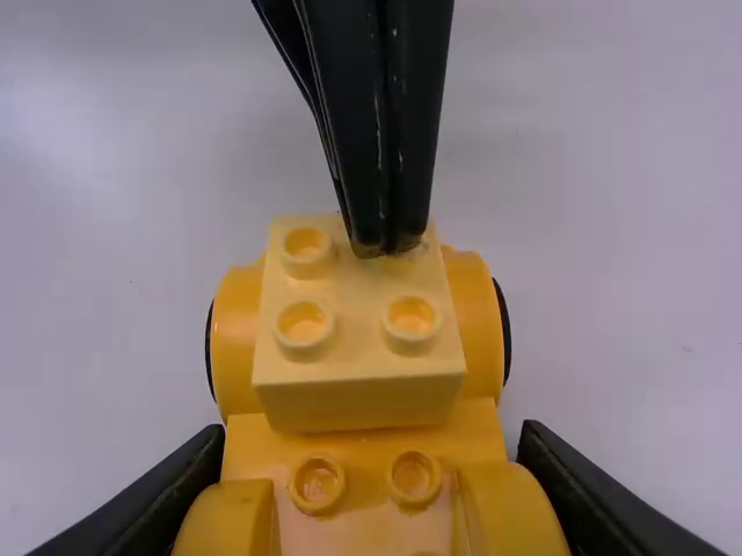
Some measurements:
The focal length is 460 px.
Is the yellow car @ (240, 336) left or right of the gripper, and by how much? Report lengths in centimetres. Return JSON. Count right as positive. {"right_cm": -2.5}
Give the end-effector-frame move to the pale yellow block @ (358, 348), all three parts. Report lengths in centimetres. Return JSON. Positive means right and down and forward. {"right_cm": -0.3, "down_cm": -3.3, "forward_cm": -1.2}
